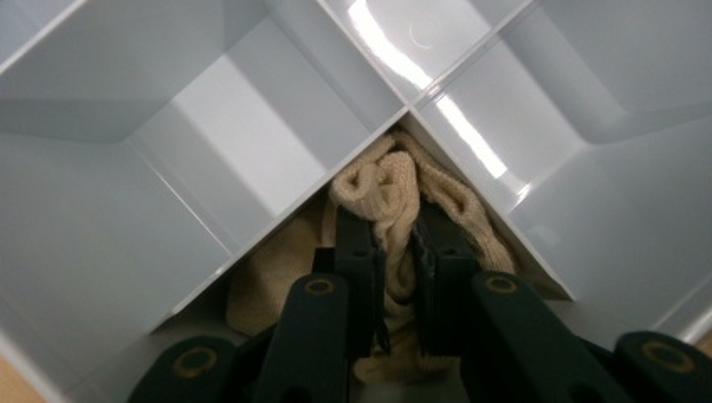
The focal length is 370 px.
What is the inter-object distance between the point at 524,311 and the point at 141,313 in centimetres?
8.1

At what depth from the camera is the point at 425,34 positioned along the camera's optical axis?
0.133 metres

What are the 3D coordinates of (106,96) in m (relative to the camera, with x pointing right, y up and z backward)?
(-0.072, 0.030, -0.105)

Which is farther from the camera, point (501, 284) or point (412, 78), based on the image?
point (412, 78)

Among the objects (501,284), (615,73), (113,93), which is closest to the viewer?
(501,284)

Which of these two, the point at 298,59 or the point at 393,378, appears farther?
the point at 298,59

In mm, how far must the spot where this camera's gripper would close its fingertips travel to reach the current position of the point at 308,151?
42

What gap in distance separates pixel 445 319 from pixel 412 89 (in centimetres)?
8.6

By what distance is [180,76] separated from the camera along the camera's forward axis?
123mm

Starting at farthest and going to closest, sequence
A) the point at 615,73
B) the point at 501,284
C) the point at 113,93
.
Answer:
the point at 615,73, the point at 113,93, the point at 501,284

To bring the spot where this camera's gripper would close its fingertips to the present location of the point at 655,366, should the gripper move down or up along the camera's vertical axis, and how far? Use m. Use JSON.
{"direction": "down", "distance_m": 0.016}

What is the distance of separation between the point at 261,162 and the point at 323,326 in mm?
88

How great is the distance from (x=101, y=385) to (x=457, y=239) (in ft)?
0.240

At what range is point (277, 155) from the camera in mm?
133

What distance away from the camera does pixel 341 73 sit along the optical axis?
107 mm

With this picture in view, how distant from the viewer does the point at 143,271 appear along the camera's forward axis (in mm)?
95

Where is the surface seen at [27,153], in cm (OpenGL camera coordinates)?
(-8.2, 1.2, -9.0)

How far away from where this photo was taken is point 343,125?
0.437ft

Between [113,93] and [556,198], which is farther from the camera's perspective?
[556,198]

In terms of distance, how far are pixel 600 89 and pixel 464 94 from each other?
0.172 feet

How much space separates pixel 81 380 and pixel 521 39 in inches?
6.27

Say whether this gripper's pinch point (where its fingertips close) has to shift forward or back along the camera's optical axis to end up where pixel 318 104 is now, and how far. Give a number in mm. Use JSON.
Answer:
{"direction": "forward", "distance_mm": 20}

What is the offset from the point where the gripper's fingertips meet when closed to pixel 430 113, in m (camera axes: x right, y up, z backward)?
(0.019, 0.039, -0.022)

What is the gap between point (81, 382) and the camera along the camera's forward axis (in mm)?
61

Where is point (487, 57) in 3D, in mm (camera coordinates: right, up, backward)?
(49, 53, -135)

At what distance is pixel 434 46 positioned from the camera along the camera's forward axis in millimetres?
133

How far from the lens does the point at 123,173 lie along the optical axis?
121 mm
